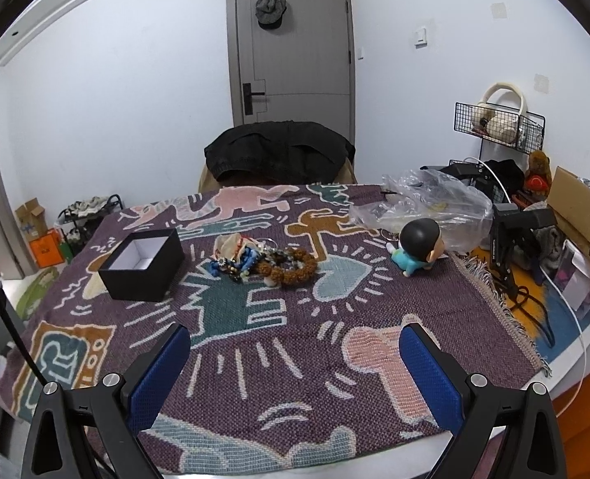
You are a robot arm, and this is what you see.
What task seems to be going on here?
A two-fingered gripper seems to be getting ready to handle the small items on the table, perhaps to tidy them up.

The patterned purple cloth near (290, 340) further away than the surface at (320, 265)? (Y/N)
N

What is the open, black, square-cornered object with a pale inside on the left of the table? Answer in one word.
Box

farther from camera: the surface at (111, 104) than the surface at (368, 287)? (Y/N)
Y

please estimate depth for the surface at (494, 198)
19.9 in

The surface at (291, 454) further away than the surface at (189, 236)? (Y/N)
N

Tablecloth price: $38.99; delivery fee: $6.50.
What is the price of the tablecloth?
The tablecloth costs $38.99.

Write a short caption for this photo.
A gripper with blue pads faces a cloth-covered table holding a few small items, with a closed grey door behind.

